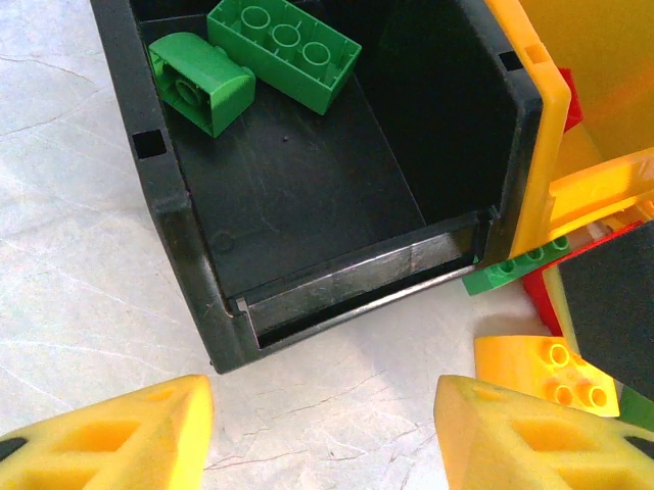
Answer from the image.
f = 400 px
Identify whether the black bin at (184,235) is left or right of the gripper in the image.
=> Left.
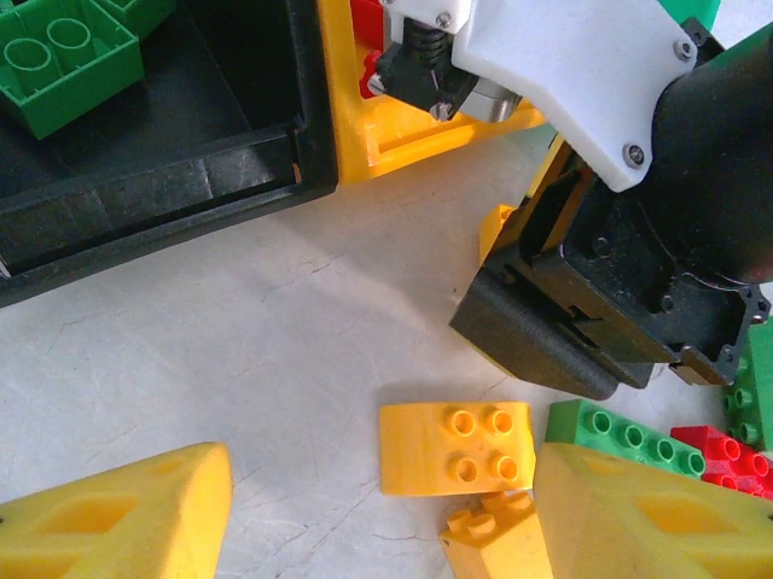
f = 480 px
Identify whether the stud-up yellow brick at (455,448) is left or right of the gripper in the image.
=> Right.
